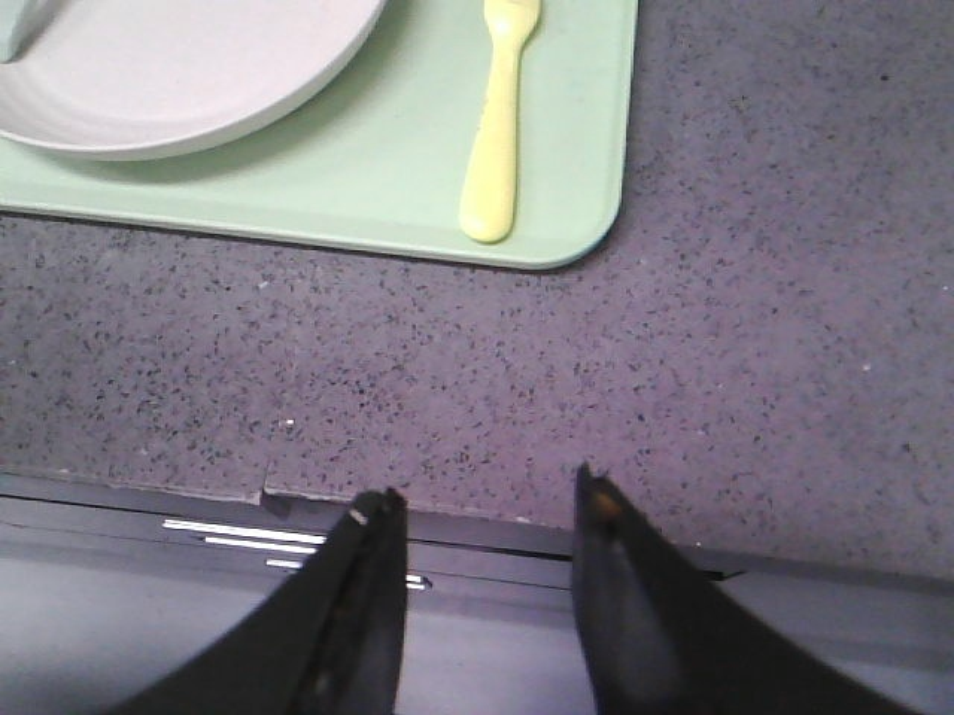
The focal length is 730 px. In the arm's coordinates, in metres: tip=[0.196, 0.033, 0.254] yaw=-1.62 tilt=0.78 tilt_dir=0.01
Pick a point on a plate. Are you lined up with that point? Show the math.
Plate: pixel (114, 78)
Going straight down, the gripper lands at: (517, 612)
Error right in the image ≈ -0.178 m
Error up in the image ≈ 0.238 m
Image right, in the arm's axes = (cos(yaw), sin(yaw)) = (cos(-1.62), sin(-1.62)) = (-0.049, -0.999)
Image up, in the arm's axes = (-sin(yaw), cos(yaw)) = (0.999, -0.049)
Move = error right × image right + error up × image up = -0.178 × (-0.049, -0.999) + 0.238 × (0.999, -0.049) = (0.246, 0.166) m
Target = tip + move = (0.196, 0.033) + (0.246, 0.166) = (0.442, 0.199) m
Distance to move = √(0.246² + 0.166²) = 0.297 m
Lined up (within 0.02 m)? 0.297 ≥ 0.02, so no
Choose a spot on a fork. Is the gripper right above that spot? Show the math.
Fork: pixel (488, 197)
Going straight down, the gripper lands at: (517, 612)
Error right in the image ≈ -0.005 m
Error up in the image ≈ 0.161 m
Image right, in the arm's axes = (cos(yaw), sin(yaw)) = (cos(-1.62), sin(-1.62)) = (-0.049, -0.999)
Image up, in the arm's axes = (-sin(yaw), cos(yaw)) = (0.999, -0.049)
Move = error right × image right + error up × image up = -0.005 × (-0.049, -0.999) + 0.161 × (0.999, -0.049) = (0.161, -0.003) m
Target = tip + move = (0.196, 0.033) + (0.161, -0.003) = (0.357, 0.030) m
Distance to move = √(0.161² + (-0.003)²) = 0.161 m
Lined up (within 0.02 m)? 0.161 ≥ 0.02, so no
